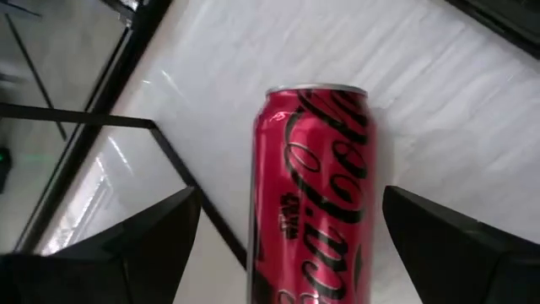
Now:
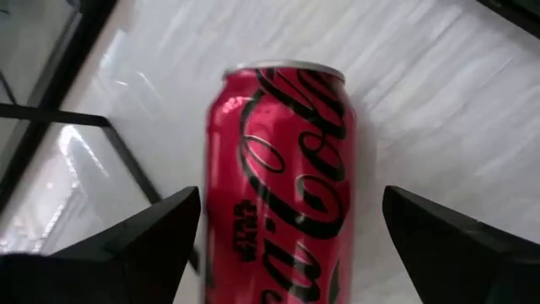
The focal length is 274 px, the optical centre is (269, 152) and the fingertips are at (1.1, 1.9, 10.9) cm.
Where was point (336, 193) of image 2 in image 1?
[361, 188]
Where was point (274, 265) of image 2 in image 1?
[312, 242]
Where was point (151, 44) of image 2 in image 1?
[194, 57]
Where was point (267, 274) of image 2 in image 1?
[306, 249]
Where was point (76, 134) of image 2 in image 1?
[126, 135]
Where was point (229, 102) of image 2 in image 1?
[273, 116]
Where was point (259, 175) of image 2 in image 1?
[300, 173]
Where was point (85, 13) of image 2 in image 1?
[136, 28]
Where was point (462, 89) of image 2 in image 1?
[470, 101]
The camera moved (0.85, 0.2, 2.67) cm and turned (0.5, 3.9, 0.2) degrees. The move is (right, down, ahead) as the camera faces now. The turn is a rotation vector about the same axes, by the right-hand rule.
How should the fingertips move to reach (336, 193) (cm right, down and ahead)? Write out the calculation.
Same point in image 1: (361, 188)
Lens distortion: small
With the camera's turn undone = (361, 188) rotated by (-0.5, -3.9, -0.2) degrees = (341, 189)
Shift in x = 341 - 336 = 5 px, too small to triangulate
Estimated depth ≈ 9.8 cm
Right of the camera = (x - centre x) · depth / focal length = (336 - 269) · 9.8 / 274 = 2.4 cm
Down from the camera = (y - centre y) · depth / focal length = (193 - 152) · 9.8 / 274 = 1.5 cm
Offset = (right, down, depth) - fingertips = (2.4, 1.5, 9.8) - (1.1, 1.9, 10.9) = (1.3, -0.4, -1.1) cm
Would closing now pinch that exact spot? yes
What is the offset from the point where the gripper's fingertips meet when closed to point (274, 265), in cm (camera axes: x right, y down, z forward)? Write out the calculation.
Same point in image 1: (312, 242)
Lens distortion: small
With the camera's turn undone = (312, 242) rotated by (-0.5, -3.9, -0.2) degrees = (293, 244)
Shift in y = 244 - 265 = -21 px
Pixels from centre = 244 - 152 = 92 px
Depth = (focal length · move down - pixels from centre · move ahead) / shift = (274 · 0.2 - 92 · 2.67) / (-21) = (54.8 - 245.64) / (-21) = -190.84 / (-21) = 9.1 cm
Right of the camera = (x - centre x) · depth / focal length = (274 - 269) · 9.1 / 274 = 0.2 cm
Down from the camera = (y - centre y) · depth / focal length = (265 - 152) · 9.1 / 274 = 3.8 cm
Offset = (right, down, depth) - fingertips = (0.2, 3.8, 9.1) - (1.1, 1.9, 10.9) = (-0.9, 1.9, -1.8) cm
Would closing now pinch that exact spot? maybe
